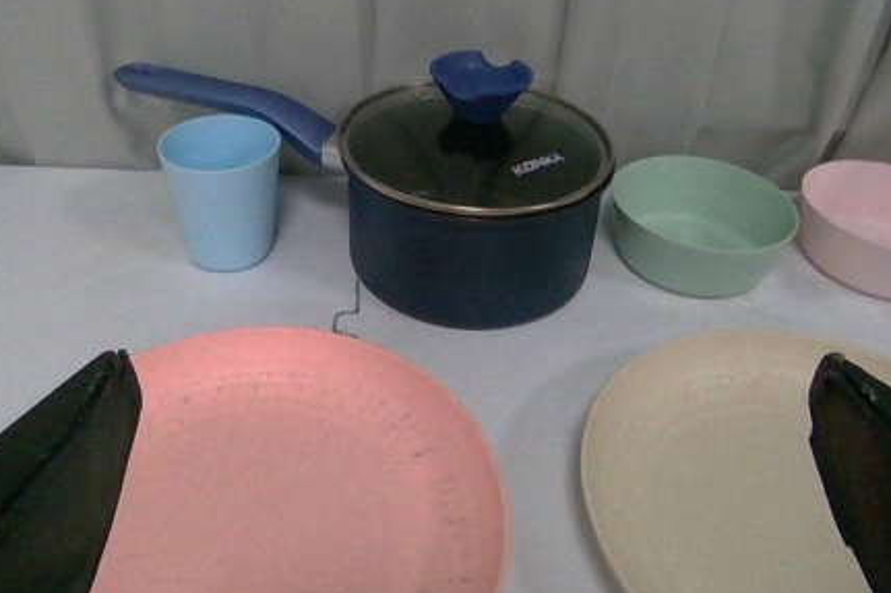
the pink plate located at (298,503) vertical offset from gripper line, gripper frame - 25.1cm down
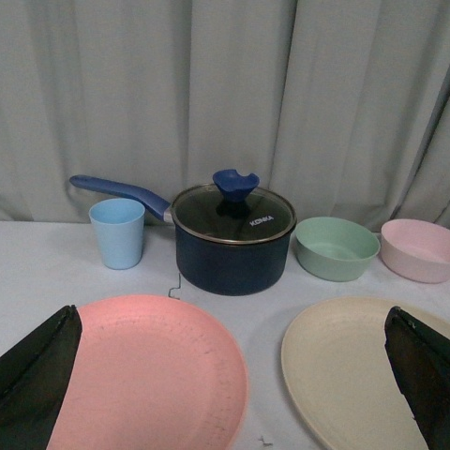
the pink plate located at (155,376) vertical offset from gripper line, gripper frame - 25.1cm down
